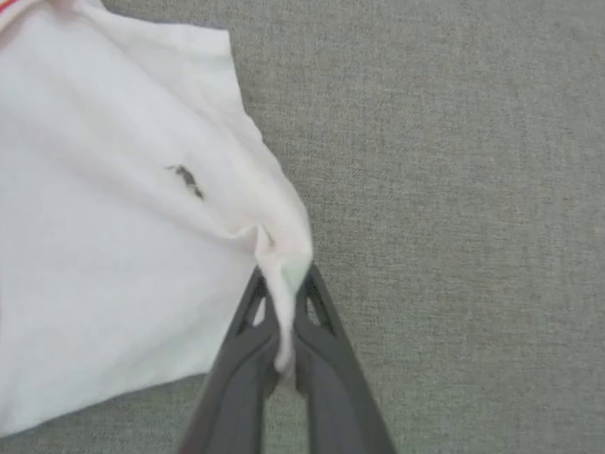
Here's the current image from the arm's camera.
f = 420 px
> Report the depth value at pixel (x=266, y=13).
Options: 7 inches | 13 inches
7 inches
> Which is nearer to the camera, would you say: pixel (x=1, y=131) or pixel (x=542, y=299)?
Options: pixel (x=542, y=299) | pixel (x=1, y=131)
pixel (x=1, y=131)
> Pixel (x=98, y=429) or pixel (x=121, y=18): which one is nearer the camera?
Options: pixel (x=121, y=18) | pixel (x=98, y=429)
pixel (x=98, y=429)
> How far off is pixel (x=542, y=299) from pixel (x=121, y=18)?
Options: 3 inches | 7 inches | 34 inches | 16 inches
7 inches
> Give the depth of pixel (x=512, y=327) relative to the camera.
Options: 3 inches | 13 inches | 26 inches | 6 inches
6 inches
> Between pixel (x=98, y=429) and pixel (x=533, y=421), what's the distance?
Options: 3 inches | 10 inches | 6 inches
6 inches
